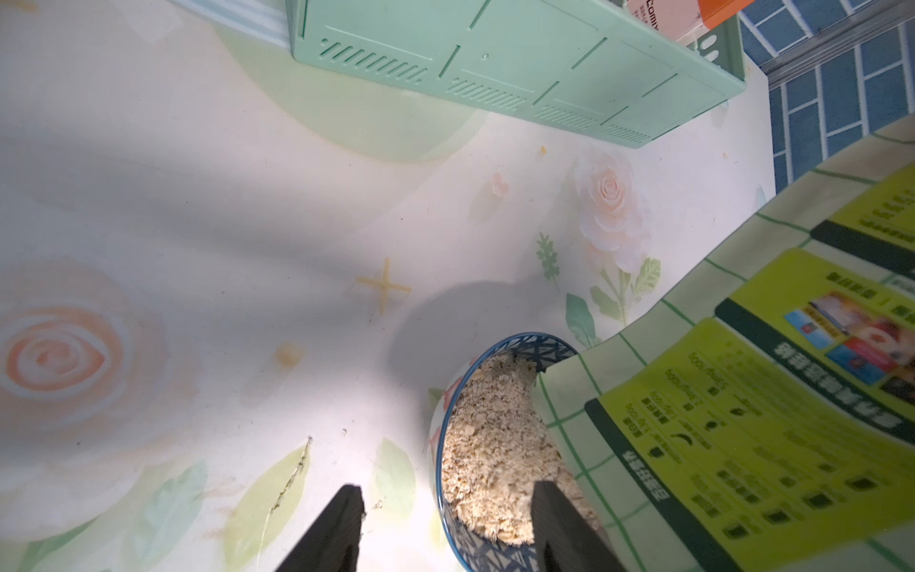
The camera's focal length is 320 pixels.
**To center the gripper on the green-checked pouch at (x=742, y=396), go left or right?**
Aligning the TCP with the green-checked pouch at (x=742, y=396) requires a shift to the right.

**Could you estimate how far the green-checked pouch at (x=742, y=396) is from the camera?**
The green-checked pouch at (x=742, y=396) appears at a camera distance of 0.131m.

**Tell me the along-axis distance from the gripper's tips to the mint file rack at (x=494, y=60).**
The forward offset of the mint file rack at (x=494, y=60) from the gripper's fingertips along the gripper's axis is 0.168m.

**Wrist camera view: which way, up or down, to aim the gripper at the mint file rack at (x=494, y=60)?**
To point right at the mint file rack at (x=494, y=60), the image-frame shift for the gripper is up.

**Looking at the image, how far left or right of the fingertips is the mint file rack at (x=494, y=60)?**
Measured left/right from the fingertips, the mint file rack at (x=494, y=60) sits 0.028m right.

